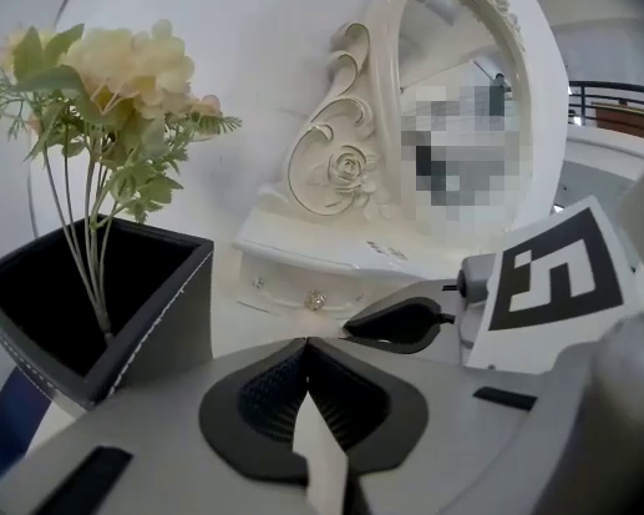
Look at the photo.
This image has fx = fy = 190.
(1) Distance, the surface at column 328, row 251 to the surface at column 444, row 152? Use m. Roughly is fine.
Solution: 0.33 m
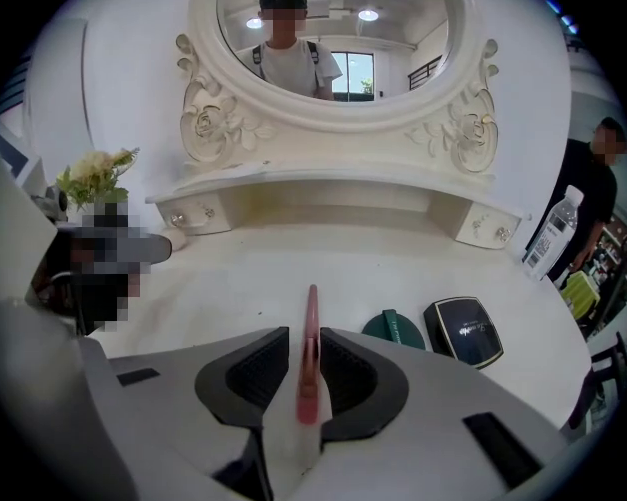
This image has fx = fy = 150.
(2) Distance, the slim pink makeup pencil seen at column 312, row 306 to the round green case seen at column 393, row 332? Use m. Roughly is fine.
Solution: 0.07 m
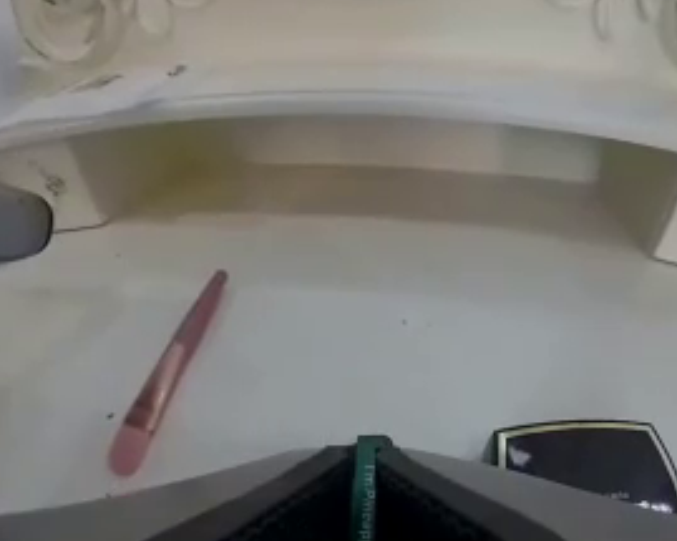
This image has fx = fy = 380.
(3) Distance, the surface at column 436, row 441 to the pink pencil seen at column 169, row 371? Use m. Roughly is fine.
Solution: 0.12 m
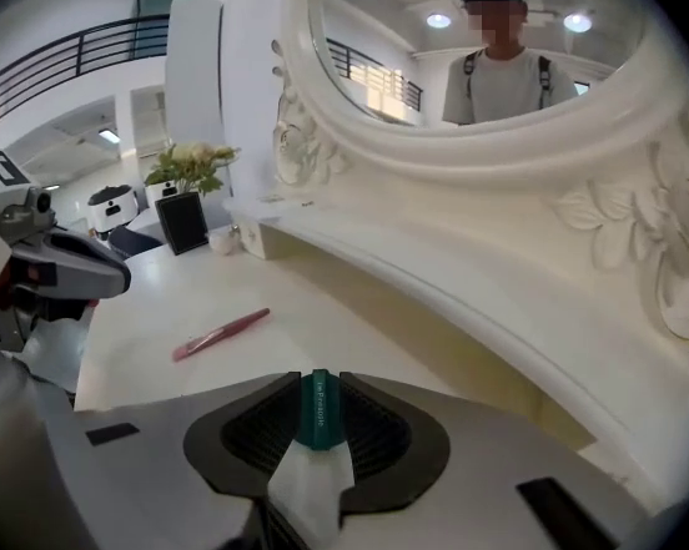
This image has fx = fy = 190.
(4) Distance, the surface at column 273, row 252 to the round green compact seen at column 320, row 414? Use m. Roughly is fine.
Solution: 0.26 m
